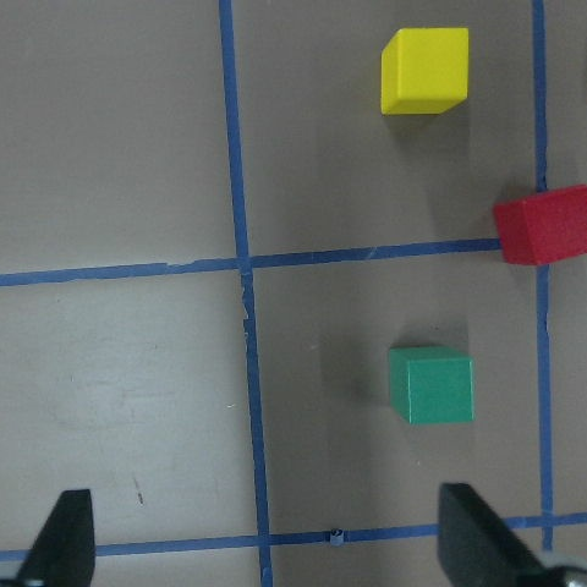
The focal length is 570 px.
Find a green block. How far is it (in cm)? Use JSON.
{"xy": [432, 391], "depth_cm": 42.0}
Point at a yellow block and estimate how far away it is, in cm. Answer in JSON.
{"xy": [424, 60], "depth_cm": 39.9}
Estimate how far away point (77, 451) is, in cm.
47.9
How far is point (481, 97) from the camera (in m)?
0.448
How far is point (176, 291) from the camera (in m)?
0.465
